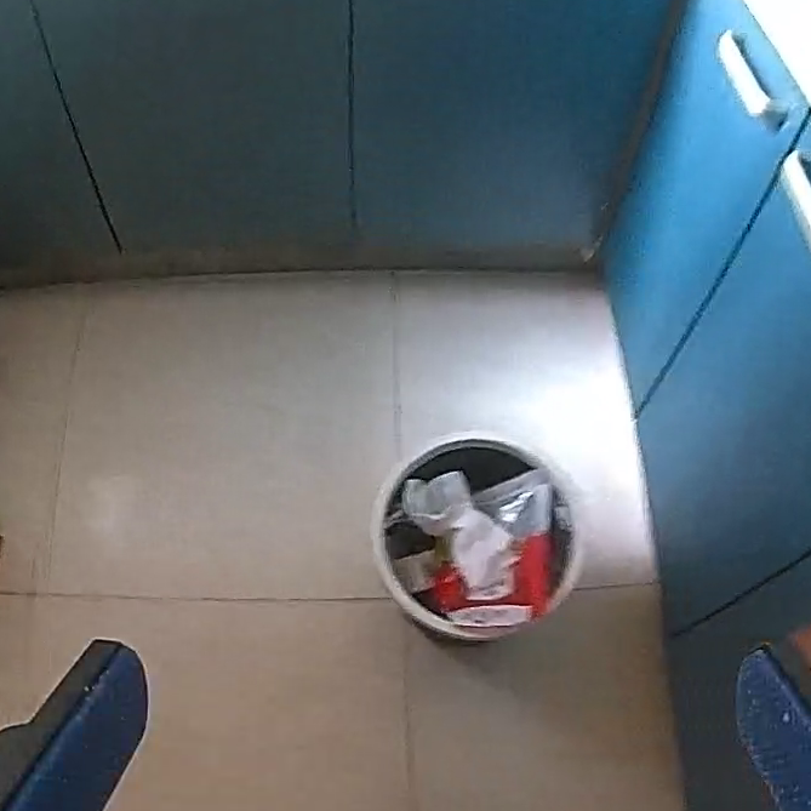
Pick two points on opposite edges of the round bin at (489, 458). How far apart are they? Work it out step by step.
Physical size: about 23.9 cm
Edges: (455, 437), (497, 639)
Size in pixels = sqrt((497 - 455)^2 + (639 - 437)^2) = 206 px
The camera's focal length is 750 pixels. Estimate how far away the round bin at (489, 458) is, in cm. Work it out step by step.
Depth = focal length * physical size / size in pixels = 750 * 23.9 / 206 = 87.0 cm
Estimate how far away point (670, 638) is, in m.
0.929
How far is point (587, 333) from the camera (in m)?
1.268
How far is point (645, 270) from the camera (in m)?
1.011
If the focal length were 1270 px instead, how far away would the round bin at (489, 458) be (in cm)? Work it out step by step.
Depth = focal length * physical size / size in pixels = 1270 * 23.9 / 206 = 147.3 cm
